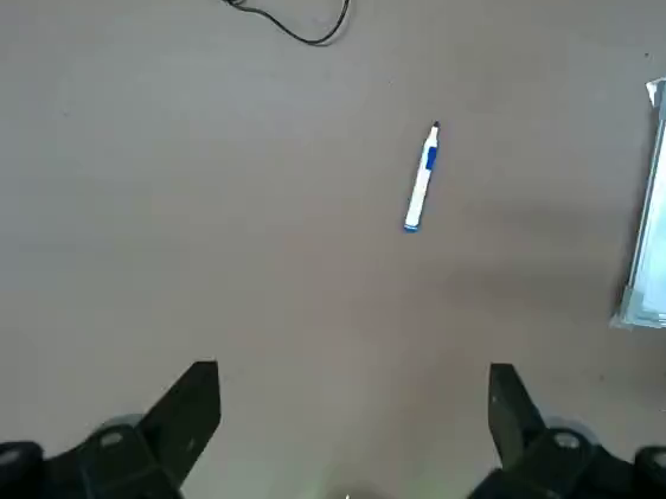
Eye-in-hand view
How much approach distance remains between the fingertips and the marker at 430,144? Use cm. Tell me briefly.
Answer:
The marker at 430,144: 41.6cm.
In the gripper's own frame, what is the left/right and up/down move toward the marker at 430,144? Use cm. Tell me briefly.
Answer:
6.1cm right and 9.2cm up should do it.
